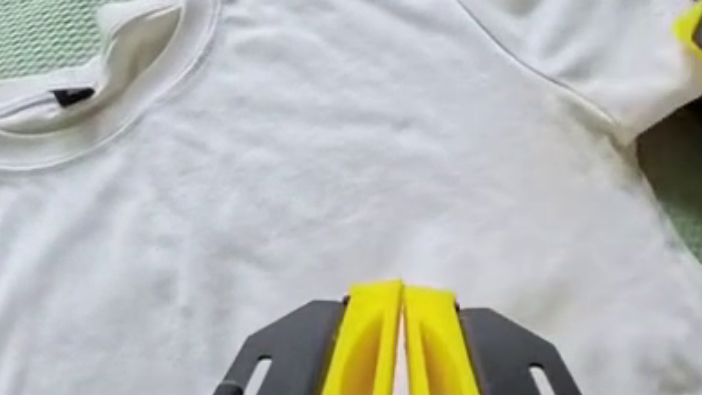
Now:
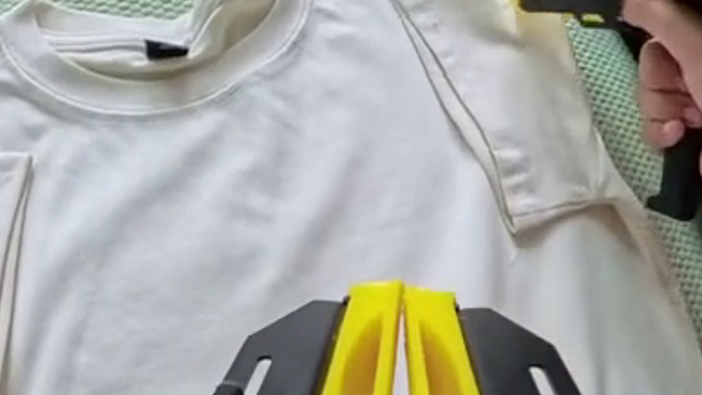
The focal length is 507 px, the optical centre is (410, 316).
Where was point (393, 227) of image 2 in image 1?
[309, 225]
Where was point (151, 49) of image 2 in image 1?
[61, 99]
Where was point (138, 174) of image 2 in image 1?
[59, 222]
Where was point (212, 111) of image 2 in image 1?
[121, 145]
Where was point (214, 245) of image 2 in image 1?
[129, 277]
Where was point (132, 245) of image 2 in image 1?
[58, 290]
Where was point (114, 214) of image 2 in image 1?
[41, 264]
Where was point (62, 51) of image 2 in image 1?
out of view
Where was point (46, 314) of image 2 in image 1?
out of view
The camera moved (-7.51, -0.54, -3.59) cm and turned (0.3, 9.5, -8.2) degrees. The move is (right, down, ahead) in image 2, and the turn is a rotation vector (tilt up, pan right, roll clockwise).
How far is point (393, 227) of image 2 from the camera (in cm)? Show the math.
Match in image 1: (309, 225)
Lens distortion: small
Without the rotation = (309, 225) rotated by (-0.3, -9.5, 8.2) degrees = (233, 203)
Parallax in x = 233 - 393 = -160 px
Pixels from centre = 233 - 410 = -177 px
Depth = (focal length × move right - pixels from centre × move ahead) / parallax = (507 × (-7.51) - (-177) × (-3.59)) / (-160) = (-3807.57 - 635.43) / (-160) = -4443 / (-160) = 27.8 cm
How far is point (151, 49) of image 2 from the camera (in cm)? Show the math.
Match in image 1: (61, 99)
Lens distortion: too large to triangulate
Estimated depth ≈ 24.2 cm
